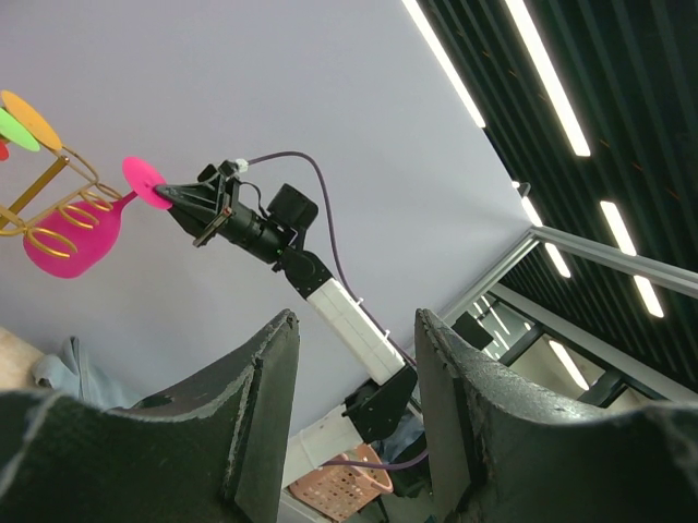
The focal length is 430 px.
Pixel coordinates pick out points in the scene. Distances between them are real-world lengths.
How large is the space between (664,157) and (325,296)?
7.519 feet

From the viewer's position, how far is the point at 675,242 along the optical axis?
2464 millimetres

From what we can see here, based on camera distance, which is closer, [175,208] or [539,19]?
[175,208]

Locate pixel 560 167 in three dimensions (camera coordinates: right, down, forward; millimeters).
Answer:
(1417, -656, 2921)

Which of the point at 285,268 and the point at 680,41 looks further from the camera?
the point at 680,41

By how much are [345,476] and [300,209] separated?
76.3 centimetres

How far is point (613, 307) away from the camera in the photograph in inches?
147.49

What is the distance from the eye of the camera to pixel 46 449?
0.113 ft

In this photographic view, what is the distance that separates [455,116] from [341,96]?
0.830ft

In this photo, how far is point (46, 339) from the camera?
78.5 cm

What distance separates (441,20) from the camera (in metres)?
2.82

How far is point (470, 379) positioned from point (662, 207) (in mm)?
2826

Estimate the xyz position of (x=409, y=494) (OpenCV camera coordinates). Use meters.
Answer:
(0.499, 2.111, 3.846)

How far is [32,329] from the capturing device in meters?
0.77

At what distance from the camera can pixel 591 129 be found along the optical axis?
8.024 ft

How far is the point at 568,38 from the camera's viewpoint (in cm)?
202.9

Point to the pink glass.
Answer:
[71, 233]

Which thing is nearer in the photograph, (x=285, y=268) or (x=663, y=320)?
(x=285, y=268)
